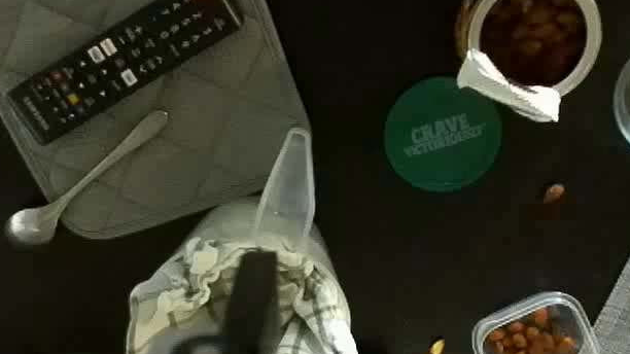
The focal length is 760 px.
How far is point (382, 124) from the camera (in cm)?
56.3
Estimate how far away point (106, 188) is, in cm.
56.5
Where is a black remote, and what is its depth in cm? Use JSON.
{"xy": [189, 16], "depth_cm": 49.8}
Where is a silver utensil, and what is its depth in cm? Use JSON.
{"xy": [29, 227], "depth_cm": 57.4}
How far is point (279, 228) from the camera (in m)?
0.467
